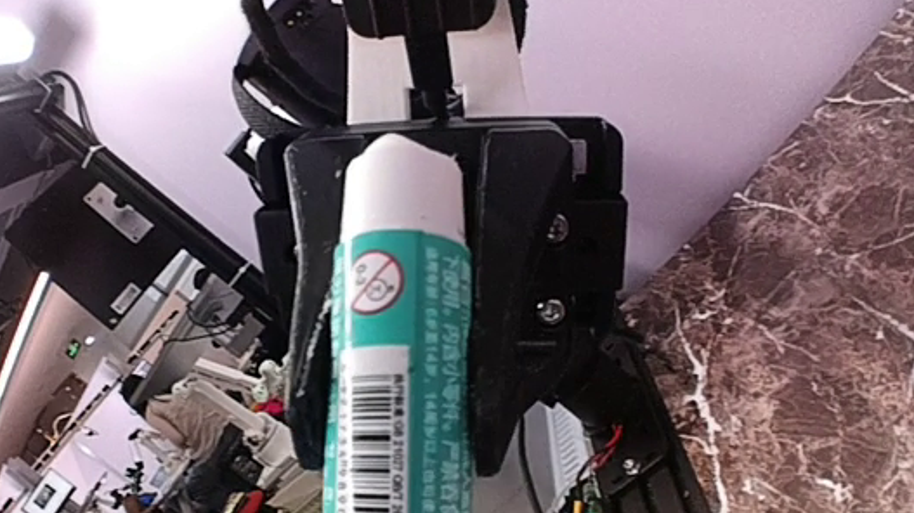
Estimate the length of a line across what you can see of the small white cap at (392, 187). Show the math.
Real size ≈ 1.9 cm
Edges: (345, 186), (461, 189)
Apparent size = √((461 - 345)² + (189 - 186)²) = 116 px
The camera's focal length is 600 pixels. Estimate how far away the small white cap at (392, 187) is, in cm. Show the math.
Distance from the camera = focal length × real size / apparent size = 600 × 1.9 / 116 = 9.8 cm
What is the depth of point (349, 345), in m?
0.088
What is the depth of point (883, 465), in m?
0.259
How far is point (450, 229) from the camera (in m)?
0.093
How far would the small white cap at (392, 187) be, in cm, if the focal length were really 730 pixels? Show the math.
Distance from the camera = focal length × real size / apparent size = 730 × 1.9 / 116 = 12.0 cm
